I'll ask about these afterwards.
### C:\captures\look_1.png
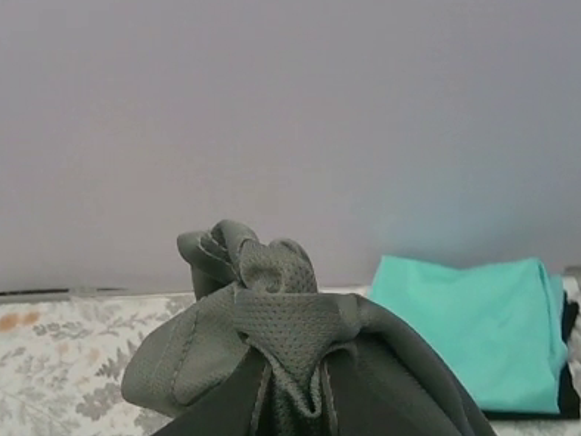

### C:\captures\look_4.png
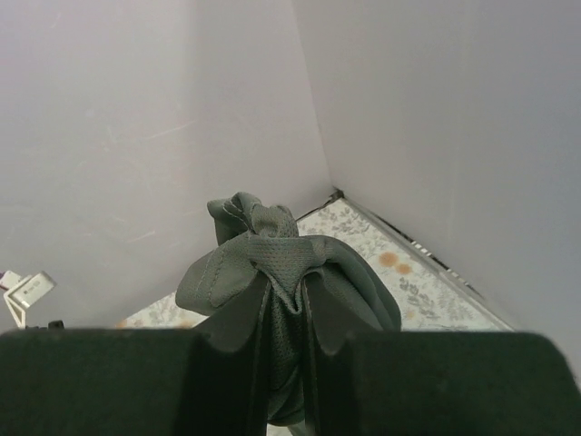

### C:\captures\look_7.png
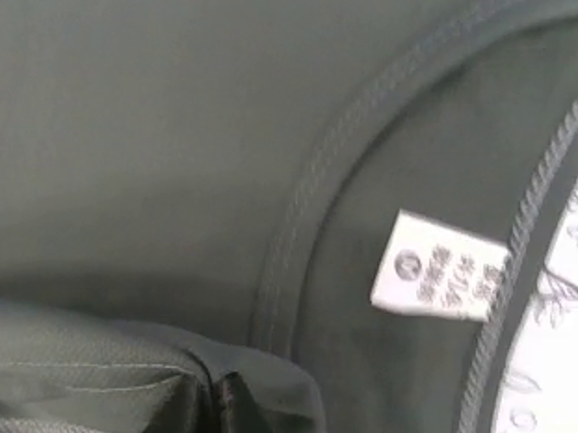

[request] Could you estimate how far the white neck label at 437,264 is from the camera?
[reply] ~20.5 cm
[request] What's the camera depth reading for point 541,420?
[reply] ~20.6 cm
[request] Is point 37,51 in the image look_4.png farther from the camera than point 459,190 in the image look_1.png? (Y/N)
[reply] N
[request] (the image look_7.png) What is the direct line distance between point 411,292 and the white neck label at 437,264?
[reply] ~1.0 cm
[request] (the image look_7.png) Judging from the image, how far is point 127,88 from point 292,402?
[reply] ~10.2 cm
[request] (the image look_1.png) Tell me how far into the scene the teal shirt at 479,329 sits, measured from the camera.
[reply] ~67.5 cm
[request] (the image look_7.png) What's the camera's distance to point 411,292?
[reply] ~20.7 cm
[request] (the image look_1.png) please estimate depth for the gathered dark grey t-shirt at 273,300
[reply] ~12.2 cm
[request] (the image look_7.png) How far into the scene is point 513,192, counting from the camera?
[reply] ~20.0 cm
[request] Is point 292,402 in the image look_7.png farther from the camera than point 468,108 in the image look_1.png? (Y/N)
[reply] N
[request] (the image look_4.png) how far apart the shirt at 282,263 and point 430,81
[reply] ~48.1 cm
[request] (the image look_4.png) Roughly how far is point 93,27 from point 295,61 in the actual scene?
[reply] ~37.3 cm
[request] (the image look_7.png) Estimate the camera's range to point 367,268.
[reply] ~20.8 cm
